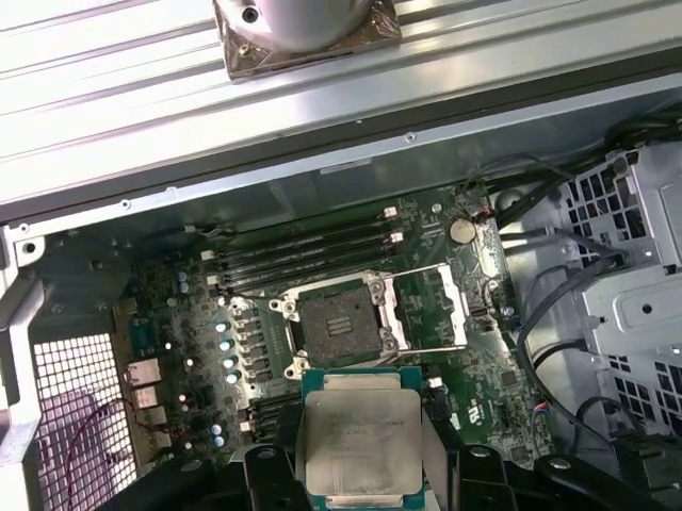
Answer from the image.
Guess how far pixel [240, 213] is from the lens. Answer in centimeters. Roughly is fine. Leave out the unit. 30
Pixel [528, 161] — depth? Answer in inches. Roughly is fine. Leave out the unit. 13
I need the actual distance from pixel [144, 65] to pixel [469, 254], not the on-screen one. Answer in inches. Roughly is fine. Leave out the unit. 13
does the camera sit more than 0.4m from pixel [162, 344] no
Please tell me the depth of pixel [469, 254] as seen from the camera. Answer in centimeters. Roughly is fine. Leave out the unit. 34
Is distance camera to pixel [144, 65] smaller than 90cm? yes
